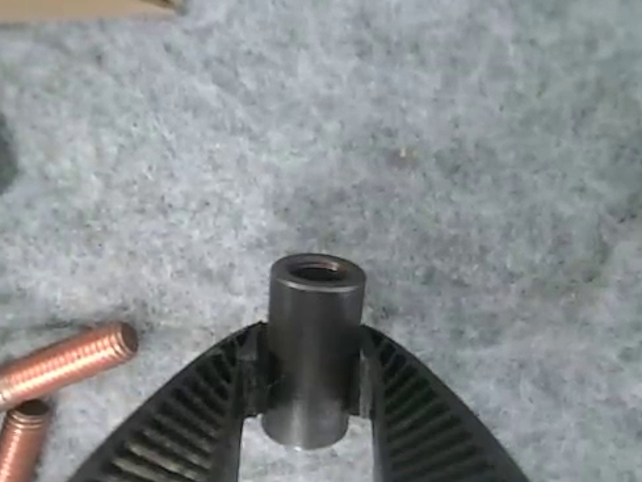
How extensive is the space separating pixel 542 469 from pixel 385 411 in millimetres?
60

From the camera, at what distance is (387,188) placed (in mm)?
127

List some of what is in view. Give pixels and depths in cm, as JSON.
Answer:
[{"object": "black sleeve", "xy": [317, 306], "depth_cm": 10.5}]

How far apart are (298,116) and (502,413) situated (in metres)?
0.081

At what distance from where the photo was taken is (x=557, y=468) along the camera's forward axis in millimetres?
136

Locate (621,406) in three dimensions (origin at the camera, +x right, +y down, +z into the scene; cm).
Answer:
(6.8, 3.8, 13.1)

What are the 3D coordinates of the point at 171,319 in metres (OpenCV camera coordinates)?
(-0.034, 0.018, 0.138)

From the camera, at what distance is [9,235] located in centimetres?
13.7

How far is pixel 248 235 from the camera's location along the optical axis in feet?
0.432

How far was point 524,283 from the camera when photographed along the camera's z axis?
128 millimetres

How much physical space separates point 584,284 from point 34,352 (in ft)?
0.407

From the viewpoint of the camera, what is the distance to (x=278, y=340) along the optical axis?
0.111 m

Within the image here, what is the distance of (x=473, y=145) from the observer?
123 mm

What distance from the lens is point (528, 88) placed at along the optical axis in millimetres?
119

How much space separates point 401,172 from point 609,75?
0.046 metres
